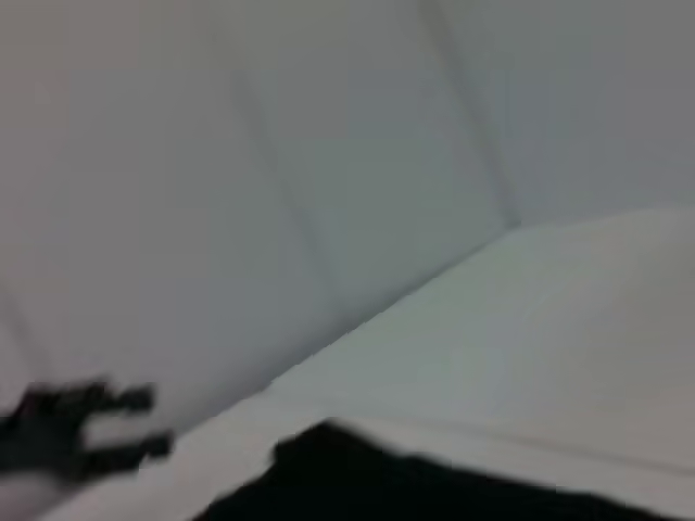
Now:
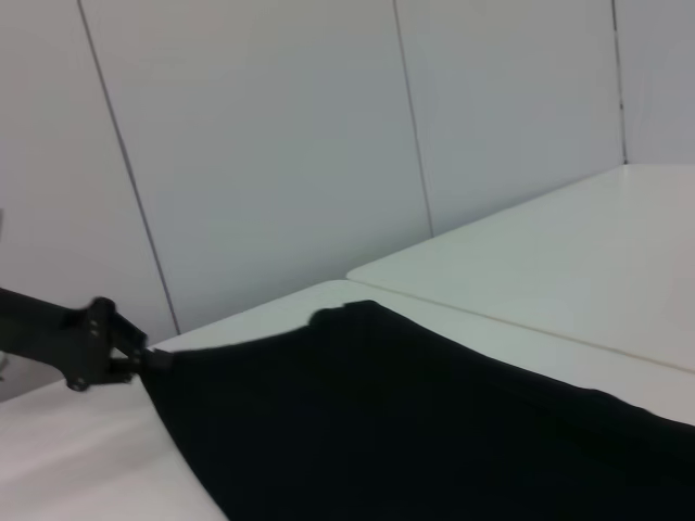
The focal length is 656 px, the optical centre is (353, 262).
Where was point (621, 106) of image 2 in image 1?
[511, 173]
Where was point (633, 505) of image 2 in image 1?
out of view
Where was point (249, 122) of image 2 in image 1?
[145, 251]
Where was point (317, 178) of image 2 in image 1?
[225, 294]
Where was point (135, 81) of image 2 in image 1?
[16, 234]
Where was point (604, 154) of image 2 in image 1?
[504, 219]
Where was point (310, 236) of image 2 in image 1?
[227, 353]
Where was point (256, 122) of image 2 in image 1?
[153, 250]
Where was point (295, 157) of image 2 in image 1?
[199, 278]
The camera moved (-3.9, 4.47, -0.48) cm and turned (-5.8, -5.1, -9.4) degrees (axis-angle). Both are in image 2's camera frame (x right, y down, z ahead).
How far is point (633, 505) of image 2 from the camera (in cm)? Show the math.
In image 1: out of view, so can't triangulate
Depth by eye ≈ 34.1 cm
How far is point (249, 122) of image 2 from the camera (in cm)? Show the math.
In image 1: (145, 251)
Lens distortion: small
With the camera's turn undone = (145, 251) rotated by (5.8, 5.1, 9.4) degrees = (216, 157)
Parallax in y = 157 - 122 = 35 px
Pixels from centre = 157 - 262 = -105 px
Depth = (focal length * move down - pixels from centre * move ahead) / parallax = (656 * 4.47 - (-105) * (-0.48)) / 35 = (2932.32 - 50.4) / 35 = 2881.92 / 35 = 82.3 cm
